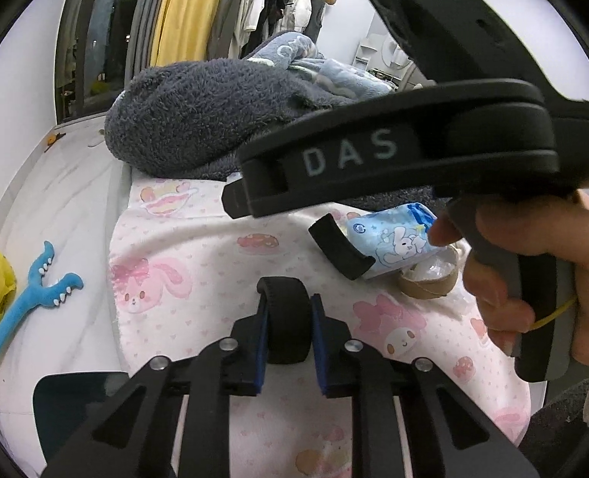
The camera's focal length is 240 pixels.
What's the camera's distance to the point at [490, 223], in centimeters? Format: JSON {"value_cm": 5.7}
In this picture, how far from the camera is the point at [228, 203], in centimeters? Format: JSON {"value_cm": 11.7}
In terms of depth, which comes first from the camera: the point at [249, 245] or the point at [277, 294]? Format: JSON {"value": "point at [277, 294]"}
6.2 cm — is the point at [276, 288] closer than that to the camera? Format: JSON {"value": false}
